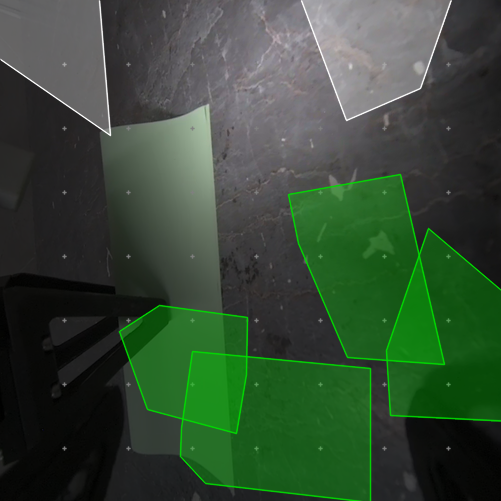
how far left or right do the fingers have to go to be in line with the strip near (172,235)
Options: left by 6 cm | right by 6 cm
left by 6 cm

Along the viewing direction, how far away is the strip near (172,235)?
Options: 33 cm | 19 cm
19 cm

